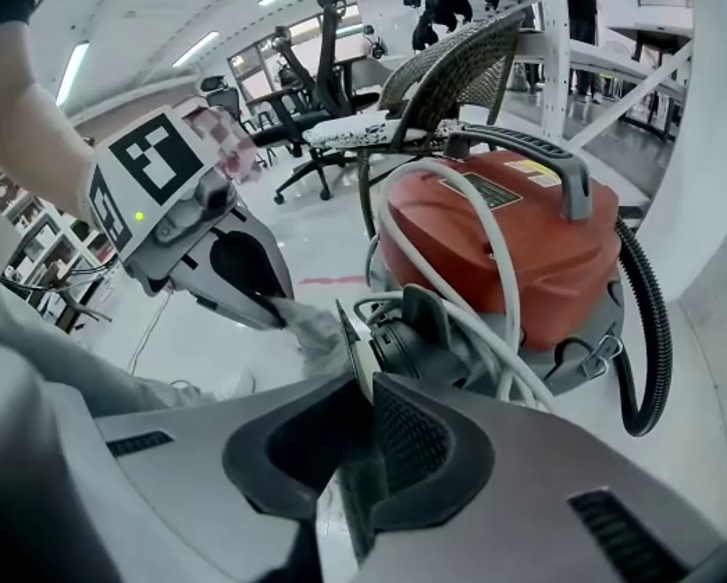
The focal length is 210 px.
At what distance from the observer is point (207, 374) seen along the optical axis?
1.965ft

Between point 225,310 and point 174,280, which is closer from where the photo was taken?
point 174,280

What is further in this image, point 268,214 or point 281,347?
point 268,214

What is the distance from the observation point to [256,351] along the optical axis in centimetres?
63.0

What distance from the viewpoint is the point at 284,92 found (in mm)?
695

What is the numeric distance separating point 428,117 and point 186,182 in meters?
0.392

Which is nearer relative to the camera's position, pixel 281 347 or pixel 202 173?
pixel 202 173

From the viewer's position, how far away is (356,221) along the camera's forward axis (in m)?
0.930

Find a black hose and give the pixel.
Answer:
(651, 327)

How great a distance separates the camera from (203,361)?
64.2cm

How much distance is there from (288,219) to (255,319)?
3.601 feet

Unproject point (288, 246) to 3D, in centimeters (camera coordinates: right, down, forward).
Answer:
(-35.7, -20.6, 94.8)

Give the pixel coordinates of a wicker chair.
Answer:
(464,63)

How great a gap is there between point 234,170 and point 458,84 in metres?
1.014

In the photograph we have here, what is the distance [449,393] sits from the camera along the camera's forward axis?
8.0 centimetres

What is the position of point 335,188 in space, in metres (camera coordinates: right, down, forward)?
(-0.178, -0.639, 1.208)

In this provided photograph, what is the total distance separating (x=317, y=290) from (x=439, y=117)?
0.624 m

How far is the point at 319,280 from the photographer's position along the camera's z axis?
76.7 cm

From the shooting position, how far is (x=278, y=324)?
18.1 cm
